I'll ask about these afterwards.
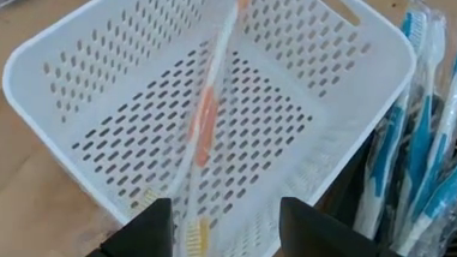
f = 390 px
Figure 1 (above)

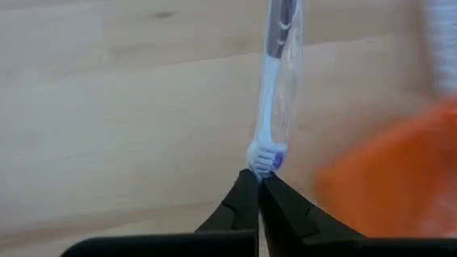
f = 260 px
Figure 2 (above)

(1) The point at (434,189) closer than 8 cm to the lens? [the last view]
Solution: No.
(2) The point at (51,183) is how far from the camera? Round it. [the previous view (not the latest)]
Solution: 23 cm.
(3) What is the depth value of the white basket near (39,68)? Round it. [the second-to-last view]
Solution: 18 cm.
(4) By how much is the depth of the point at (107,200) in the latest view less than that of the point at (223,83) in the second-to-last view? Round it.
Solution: 14 cm.
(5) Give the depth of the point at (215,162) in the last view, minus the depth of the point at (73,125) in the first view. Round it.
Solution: -8 cm.
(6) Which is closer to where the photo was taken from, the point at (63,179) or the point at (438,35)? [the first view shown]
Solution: The point at (63,179).
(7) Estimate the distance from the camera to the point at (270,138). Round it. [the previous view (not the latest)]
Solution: 29 cm.
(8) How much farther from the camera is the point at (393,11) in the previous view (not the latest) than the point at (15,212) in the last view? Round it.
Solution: 24 cm.
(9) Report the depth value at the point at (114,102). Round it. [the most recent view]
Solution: 16 cm.
